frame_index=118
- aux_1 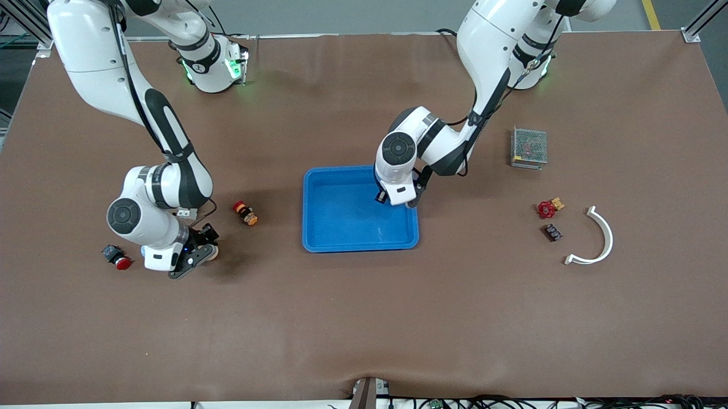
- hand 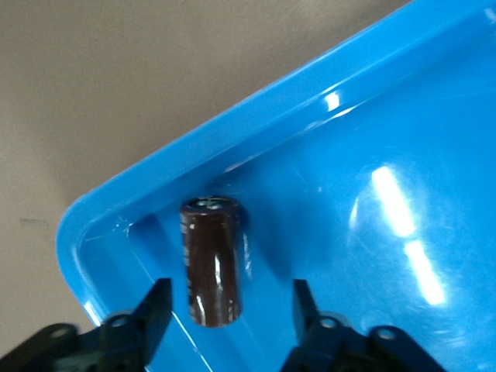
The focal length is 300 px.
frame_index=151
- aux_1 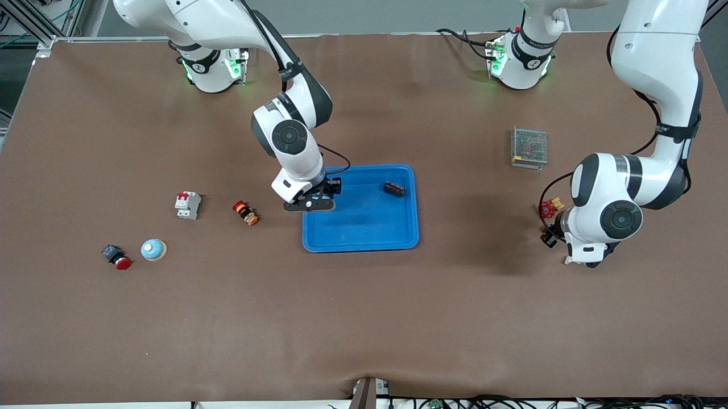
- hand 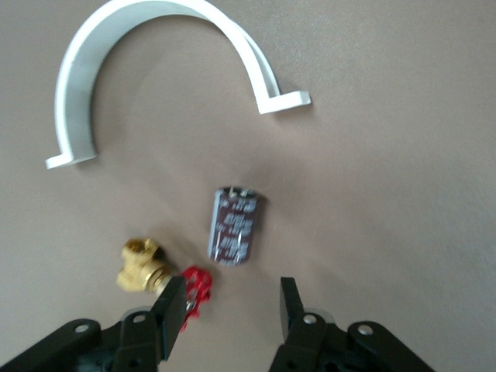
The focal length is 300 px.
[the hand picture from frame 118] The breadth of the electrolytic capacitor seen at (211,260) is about 2 cm.
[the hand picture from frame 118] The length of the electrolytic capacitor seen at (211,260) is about 6 cm.
